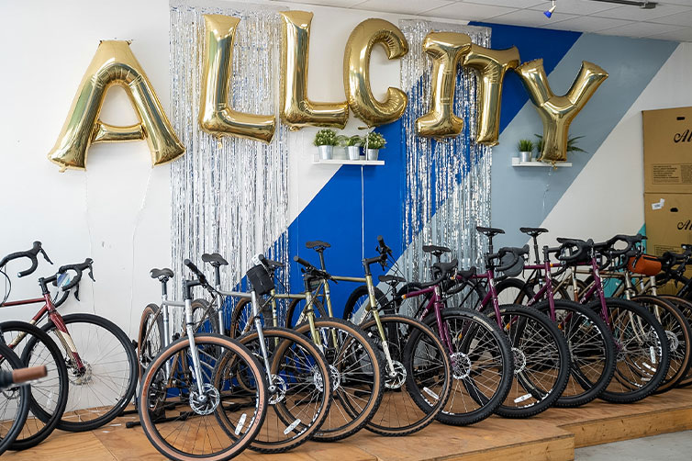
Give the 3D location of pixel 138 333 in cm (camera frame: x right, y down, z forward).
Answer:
(-126, 63, 480)

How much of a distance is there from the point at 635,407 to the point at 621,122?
8.84ft

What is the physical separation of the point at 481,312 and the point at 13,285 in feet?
8.65

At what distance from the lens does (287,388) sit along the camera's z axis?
162 inches

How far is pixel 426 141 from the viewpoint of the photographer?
567 cm

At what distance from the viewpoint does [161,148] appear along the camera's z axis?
4676 millimetres

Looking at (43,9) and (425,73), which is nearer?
(43,9)

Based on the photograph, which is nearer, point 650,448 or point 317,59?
point 650,448

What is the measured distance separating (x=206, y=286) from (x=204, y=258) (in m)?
0.31

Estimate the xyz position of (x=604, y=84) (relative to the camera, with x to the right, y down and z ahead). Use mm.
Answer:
(2091, -1177, 6395)

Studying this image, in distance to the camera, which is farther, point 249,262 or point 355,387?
point 249,262

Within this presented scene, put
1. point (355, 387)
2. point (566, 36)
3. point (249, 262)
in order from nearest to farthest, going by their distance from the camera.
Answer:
point (355, 387), point (249, 262), point (566, 36)

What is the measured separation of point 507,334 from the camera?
452 centimetres

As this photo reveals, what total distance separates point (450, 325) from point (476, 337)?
0.19 m

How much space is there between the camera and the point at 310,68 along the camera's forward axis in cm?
522

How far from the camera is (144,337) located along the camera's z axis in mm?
4660

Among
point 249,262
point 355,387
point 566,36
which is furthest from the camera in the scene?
point 566,36

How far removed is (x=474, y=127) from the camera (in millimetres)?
5844

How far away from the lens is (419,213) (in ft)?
18.6

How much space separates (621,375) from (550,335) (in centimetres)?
78

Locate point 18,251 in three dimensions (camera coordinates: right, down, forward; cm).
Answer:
(-186, 12, 448)

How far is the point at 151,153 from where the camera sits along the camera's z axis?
4711 mm

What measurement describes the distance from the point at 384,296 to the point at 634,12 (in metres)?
2.74
